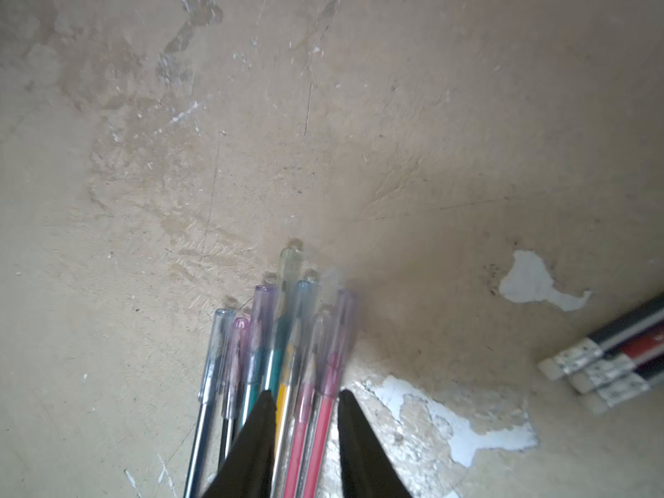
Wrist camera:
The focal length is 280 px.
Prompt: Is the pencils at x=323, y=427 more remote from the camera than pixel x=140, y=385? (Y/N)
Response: N.

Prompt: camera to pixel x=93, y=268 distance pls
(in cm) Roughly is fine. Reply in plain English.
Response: From the lens, pixel x=93, y=268 is about 17 cm away.

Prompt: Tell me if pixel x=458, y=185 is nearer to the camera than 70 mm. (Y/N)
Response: N.

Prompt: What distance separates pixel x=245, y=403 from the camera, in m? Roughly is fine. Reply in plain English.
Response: The range from the camera to pixel x=245, y=403 is 0.14 m.

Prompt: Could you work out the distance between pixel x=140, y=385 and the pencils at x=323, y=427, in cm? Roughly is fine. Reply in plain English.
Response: The pencils at x=323, y=427 lies at a distance from pixel x=140, y=385 of about 12 cm.

